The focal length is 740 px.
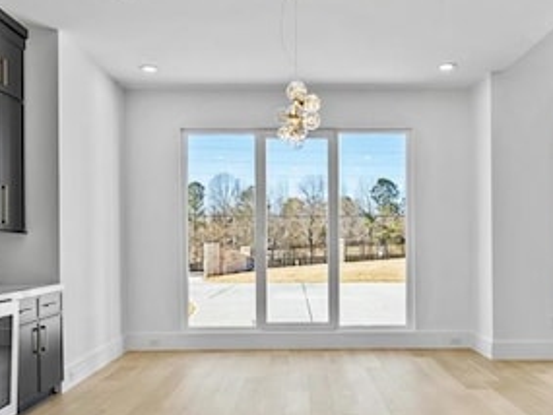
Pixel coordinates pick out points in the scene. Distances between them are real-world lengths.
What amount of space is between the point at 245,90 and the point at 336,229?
180 cm

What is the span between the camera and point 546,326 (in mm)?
7064

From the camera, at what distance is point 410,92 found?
800 cm

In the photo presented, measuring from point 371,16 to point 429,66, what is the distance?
1746 mm

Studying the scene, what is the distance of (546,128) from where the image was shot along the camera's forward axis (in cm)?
721

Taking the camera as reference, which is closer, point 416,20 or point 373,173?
point 416,20

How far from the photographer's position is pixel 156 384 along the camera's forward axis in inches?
236

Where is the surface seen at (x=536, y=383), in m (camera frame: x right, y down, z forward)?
(2.14, 1.44, 5.91)

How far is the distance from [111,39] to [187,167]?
219 cm

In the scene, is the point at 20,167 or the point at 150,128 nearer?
the point at 20,167

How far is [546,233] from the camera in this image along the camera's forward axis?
23.4 feet

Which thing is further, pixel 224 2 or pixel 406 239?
pixel 406 239

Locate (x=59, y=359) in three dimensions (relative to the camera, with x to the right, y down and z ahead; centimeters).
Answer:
(-167, 118, 565)

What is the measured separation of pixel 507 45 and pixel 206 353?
13.7 ft

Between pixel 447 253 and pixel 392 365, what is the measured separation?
5.35 feet

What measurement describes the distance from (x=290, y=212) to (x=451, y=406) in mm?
3413

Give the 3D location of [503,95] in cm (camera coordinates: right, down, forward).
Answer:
(223, -109, 723)

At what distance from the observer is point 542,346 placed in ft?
23.1

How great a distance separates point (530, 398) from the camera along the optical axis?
17.5 ft

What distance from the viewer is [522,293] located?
709cm

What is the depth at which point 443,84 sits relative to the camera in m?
7.77
